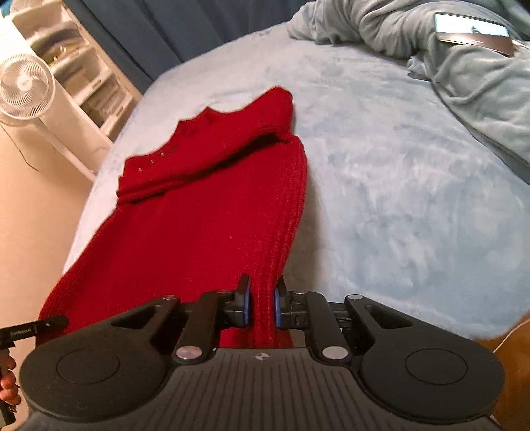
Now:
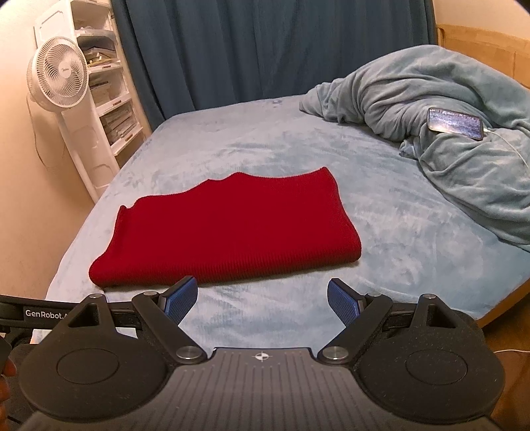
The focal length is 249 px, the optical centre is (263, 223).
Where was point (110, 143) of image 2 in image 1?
[100, 125]
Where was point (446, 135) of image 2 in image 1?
[464, 48]
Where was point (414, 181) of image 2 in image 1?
[429, 112]
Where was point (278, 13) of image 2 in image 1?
out of view
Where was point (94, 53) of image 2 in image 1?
[56, 48]
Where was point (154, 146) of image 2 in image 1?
[139, 116]
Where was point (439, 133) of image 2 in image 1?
[454, 45]
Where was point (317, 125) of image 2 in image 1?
[308, 51]
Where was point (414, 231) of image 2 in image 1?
[427, 193]
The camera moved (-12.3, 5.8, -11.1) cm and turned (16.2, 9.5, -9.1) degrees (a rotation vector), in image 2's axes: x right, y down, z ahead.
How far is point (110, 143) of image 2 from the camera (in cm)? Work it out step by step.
Same point in image 1: (100, 125)
Lens distortion: too large to triangulate
Depth by eye ≈ 106.1 cm
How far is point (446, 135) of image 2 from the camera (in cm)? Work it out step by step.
Same point in image 1: (464, 48)
Lens distortion: too large to triangulate
Depth by eye ≈ 44.5 cm
